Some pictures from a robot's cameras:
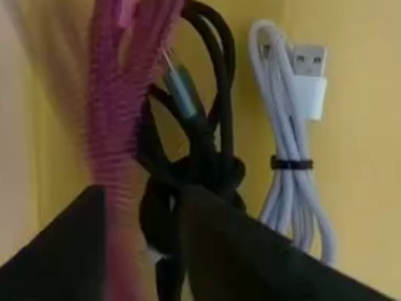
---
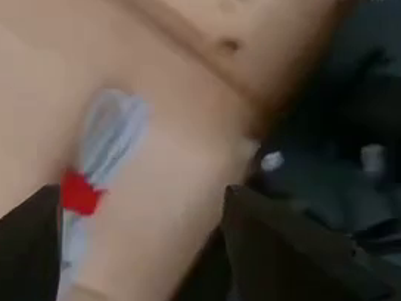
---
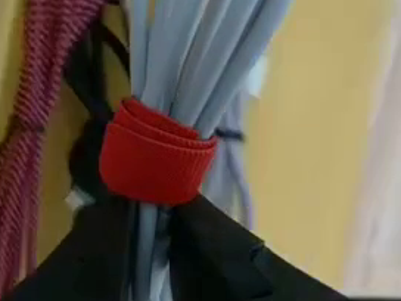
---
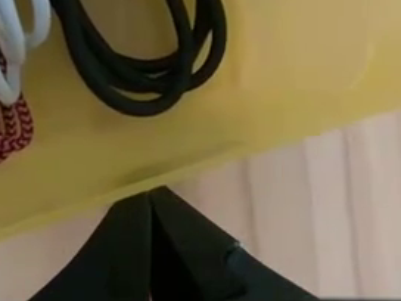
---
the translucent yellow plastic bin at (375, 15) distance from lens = 0.19 metres.
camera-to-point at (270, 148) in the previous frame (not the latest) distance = 0.24 metres.
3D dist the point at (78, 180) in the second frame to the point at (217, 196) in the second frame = 0.09 metres.
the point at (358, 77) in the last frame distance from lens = 0.19 metres.
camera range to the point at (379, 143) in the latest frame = 0.20 metres.
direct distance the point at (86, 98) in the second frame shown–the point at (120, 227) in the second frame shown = 0.08 metres.
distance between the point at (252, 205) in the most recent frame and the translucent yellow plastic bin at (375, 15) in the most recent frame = 0.09 metres.
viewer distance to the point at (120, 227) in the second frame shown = 0.26 metres.
